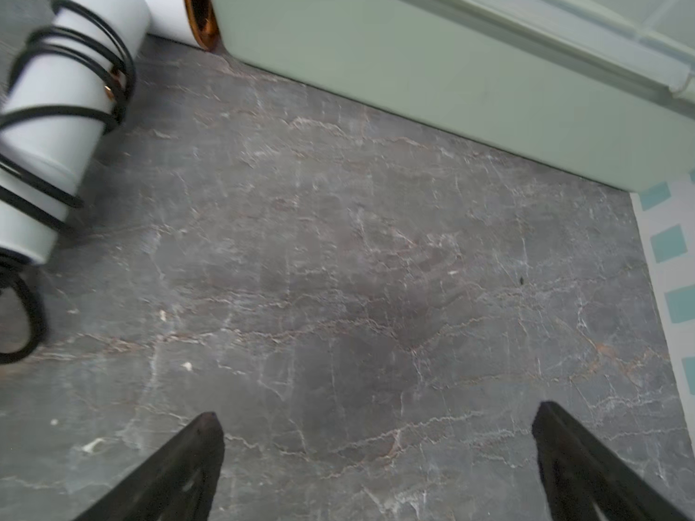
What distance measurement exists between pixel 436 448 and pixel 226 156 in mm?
221

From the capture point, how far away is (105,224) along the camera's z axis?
7.56 inches

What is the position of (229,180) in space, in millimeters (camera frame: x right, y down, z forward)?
(-78, -50, 216)

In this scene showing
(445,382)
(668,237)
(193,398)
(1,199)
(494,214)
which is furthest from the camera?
(668,237)

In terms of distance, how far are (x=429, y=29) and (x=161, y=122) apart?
0.603ft

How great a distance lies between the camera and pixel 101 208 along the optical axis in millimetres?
195

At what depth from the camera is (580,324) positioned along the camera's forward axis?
22.8cm

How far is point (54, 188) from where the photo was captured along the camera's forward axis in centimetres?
15.2

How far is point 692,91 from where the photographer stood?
17.5cm

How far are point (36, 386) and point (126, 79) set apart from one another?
0.509 feet

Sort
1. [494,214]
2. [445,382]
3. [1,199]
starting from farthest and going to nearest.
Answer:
[494,214] → [445,382] → [1,199]

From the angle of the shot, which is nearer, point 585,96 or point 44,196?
point 44,196

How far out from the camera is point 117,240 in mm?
190

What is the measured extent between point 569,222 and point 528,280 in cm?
7.7

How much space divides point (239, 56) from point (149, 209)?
12.7 cm

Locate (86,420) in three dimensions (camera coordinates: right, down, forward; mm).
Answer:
(-122, 71, 159)

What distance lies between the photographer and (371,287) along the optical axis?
20.8cm

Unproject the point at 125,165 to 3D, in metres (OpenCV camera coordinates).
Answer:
(-0.137, -0.055, 0.207)

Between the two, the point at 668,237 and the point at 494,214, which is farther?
the point at 668,237

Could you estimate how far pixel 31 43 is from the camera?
0.170m

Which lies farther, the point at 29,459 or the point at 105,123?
the point at 105,123

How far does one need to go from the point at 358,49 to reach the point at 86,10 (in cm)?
15.0

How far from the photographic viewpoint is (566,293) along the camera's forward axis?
23.6 cm
